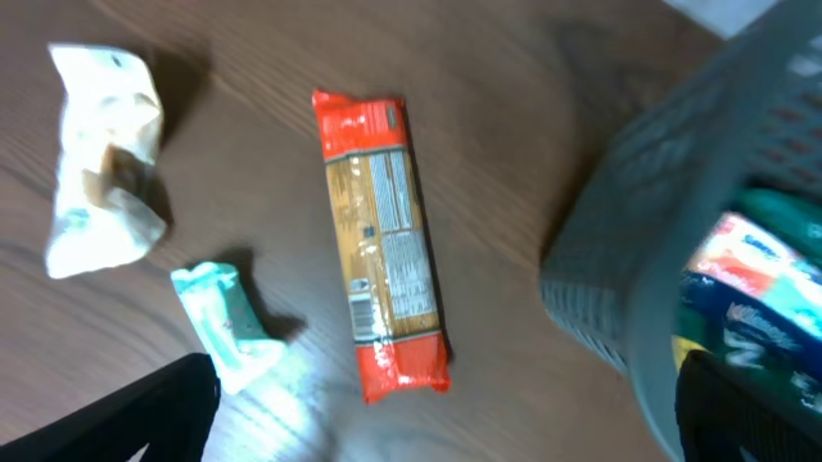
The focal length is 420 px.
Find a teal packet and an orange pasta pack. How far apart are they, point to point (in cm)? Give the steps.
Teal packet: at (240, 347), depth: about 37.2 cm
Orange pasta pack: at (375, 204), depth: about 40.3 cm
Difference across the image: about 17.6 cm
Depth difference = 40.3 - 37.2 = 3.1 cm
Straight-line distance = sqrt(difference across the image^2 + depth difference^2) = sqrt(17.6^2 + 3.1^2) = 17.9 cm
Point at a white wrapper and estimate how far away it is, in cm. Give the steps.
Position in the image: (107, 226)
Edges: (104, 267), (108, 47)
Size in the image = sqrt((108 - 104)^2 + (267 - 47)^2) = 220 px
Physical size: about 20.5 cm
Distance = focal length * physical size / size in the image = 420 * 20.5 / 220 = 39.1 cm
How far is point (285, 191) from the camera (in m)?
0.433
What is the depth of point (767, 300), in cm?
32.4
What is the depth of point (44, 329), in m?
0.412
